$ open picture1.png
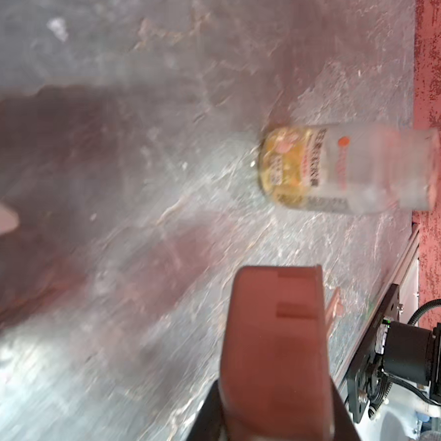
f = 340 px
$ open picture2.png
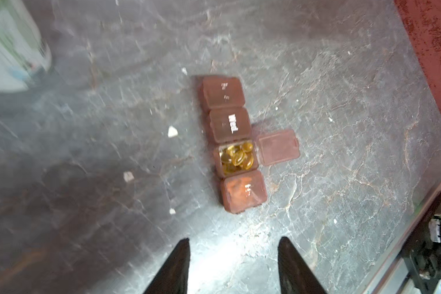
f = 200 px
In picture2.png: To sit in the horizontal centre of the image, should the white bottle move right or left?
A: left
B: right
B: right
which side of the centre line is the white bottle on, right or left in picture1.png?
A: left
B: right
B: right
